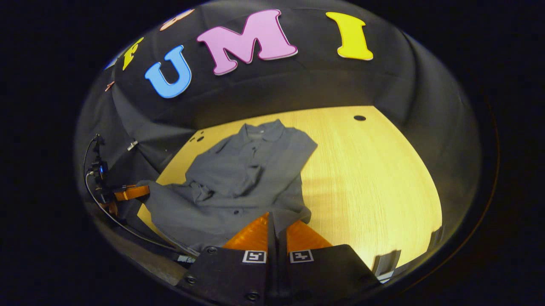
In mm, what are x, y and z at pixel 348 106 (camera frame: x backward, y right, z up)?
(-555, 370, 279)

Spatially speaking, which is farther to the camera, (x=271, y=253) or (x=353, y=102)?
(x=353, y=102)

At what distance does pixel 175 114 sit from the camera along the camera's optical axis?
64.9 cm

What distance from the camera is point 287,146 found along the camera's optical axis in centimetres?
42.8

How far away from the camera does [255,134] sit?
1.830ft

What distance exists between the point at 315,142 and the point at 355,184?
0.211 m

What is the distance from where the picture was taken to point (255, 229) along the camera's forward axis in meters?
0.106

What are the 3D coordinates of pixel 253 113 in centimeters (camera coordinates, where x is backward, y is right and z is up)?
(-67.0, -10.5, 25.5)

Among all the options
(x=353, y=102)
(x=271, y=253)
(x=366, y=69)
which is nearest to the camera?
(x=271, y=253)

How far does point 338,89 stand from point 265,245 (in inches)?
25.46

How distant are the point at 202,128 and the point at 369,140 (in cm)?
89.8

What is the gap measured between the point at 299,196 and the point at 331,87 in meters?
0.523

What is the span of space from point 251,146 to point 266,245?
447 millimetres

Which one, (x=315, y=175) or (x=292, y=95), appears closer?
(x=315, y=175)

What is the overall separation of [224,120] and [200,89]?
261 mm

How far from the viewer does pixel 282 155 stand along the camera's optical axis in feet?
1.306

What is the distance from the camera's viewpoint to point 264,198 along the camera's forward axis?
0.933 feet

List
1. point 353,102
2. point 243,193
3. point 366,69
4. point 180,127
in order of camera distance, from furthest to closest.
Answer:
point 180,127
point 353,102
point 366,69
point 243,193

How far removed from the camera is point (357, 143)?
36.9 centimetres

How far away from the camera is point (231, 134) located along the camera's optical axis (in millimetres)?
635

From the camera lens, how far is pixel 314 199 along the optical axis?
11.05 inches

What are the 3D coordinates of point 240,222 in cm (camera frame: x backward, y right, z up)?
(-24.9, -6.8, -15.6)

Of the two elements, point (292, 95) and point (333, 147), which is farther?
point (292, 95)
